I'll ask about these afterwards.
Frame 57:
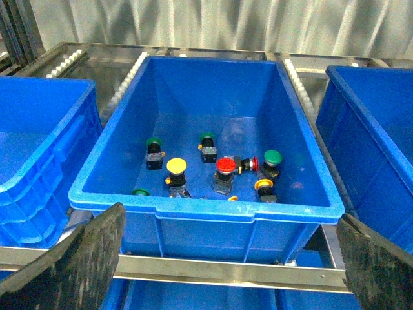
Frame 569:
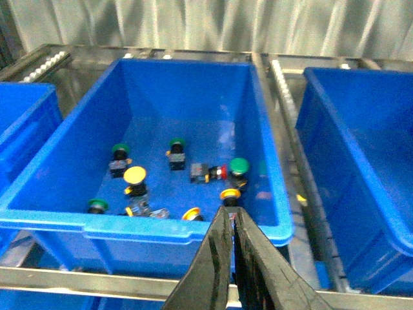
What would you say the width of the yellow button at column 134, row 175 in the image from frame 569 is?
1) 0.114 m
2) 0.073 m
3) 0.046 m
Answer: 3)
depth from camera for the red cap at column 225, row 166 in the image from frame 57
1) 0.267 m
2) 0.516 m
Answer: 2)
